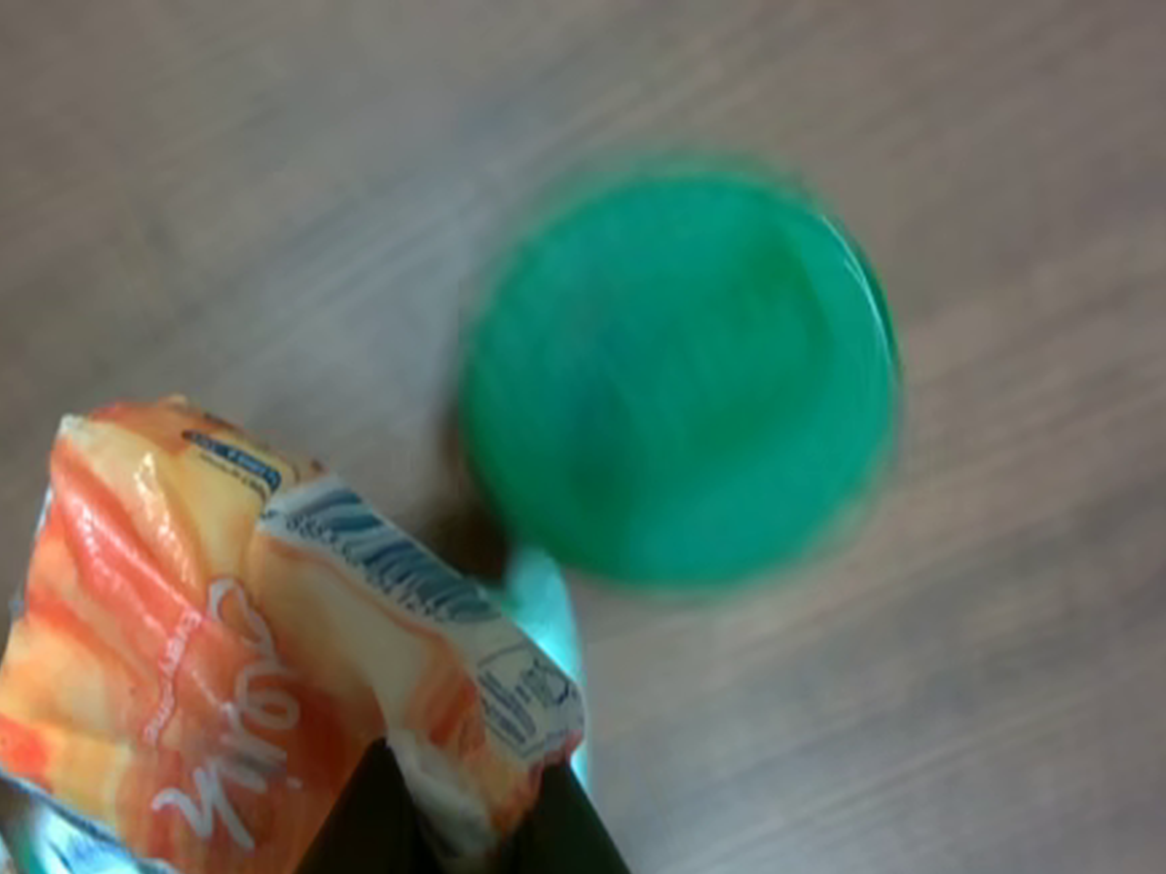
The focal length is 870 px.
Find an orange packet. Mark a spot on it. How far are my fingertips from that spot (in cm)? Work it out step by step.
Where the fingertips would meet: pixel (453, 793), depth ~ 9.5 cm
Orange packet: pixel (247, 631), depth ~ 10.0 cm
Forward = object depth - fingertip depth = 10.0 - 9.5 = 0.5 cm
Right of the fingertips ~ -2.4 cm
Down from the fingertips ~ -1.7 cm
Total distance = sqrt(forward**2 + right**2 + down**2) = sqrt(0.5**2 + (-2.4)**2 + (-1.7)**2) = 3.0 cm
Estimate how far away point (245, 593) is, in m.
0.100
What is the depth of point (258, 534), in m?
0.099
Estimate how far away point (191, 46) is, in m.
0.209
